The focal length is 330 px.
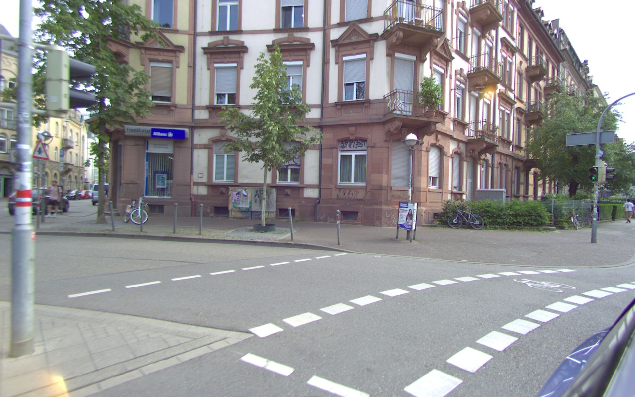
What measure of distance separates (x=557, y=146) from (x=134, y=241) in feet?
82.6

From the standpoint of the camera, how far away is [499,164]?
864 inches

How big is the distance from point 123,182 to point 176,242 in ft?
28.7

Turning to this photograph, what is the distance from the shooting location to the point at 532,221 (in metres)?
16.0

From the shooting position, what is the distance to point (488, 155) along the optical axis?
2102cm

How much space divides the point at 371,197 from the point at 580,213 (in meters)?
12.5

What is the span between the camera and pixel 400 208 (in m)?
11.3

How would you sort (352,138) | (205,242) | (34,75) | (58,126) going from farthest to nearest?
(58,126) > (352,138) > (205,242) > (34,75)

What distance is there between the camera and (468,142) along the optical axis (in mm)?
18705

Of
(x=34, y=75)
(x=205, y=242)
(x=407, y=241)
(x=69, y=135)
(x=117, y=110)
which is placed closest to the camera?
(x=34, y=75)

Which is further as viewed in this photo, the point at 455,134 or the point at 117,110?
the point at 455,134

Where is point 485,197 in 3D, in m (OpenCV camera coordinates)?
(9.34, 0.14, 17.83)

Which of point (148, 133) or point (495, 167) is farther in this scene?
point (495, 167)

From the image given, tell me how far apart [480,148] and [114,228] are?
1798 centimetres

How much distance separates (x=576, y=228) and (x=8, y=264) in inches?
860

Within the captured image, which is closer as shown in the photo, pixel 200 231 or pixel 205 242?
pixel 205 242

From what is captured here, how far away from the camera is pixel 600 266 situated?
8300 mm

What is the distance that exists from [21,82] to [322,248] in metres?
7.49

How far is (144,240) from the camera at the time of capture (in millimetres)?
9780

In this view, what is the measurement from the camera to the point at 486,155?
20.6 meters

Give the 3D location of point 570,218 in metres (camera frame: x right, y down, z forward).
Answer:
(13.49, 1.19, 17.26)

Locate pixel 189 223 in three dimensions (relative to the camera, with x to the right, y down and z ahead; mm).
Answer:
(-5004, 1132, 13240)

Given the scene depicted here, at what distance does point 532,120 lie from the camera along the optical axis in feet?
91.2
